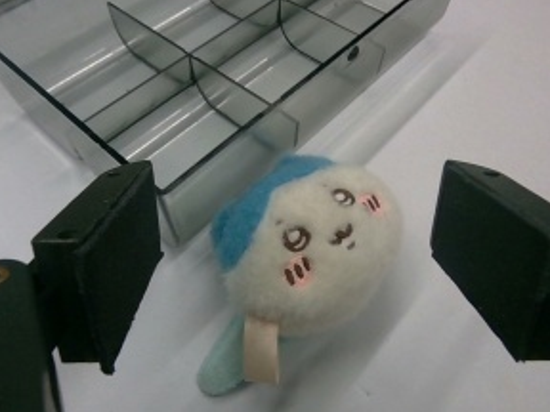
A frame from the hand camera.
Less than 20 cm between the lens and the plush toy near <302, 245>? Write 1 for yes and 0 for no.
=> 1
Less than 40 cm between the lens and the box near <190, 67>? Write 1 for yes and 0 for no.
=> 1
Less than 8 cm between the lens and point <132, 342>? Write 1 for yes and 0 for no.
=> 0
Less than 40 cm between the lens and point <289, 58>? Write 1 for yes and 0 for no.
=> 1
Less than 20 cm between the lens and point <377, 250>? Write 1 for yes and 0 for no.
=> 1
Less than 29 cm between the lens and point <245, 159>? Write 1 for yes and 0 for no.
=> 1
